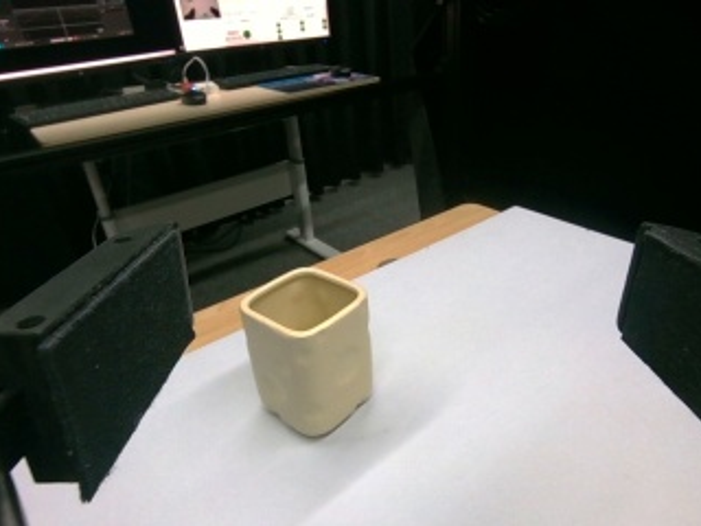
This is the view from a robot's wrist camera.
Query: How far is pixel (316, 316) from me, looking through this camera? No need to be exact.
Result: around 43 cm
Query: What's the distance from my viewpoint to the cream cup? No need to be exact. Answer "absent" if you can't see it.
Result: around 34 cm
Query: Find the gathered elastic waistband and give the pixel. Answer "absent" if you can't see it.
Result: absent
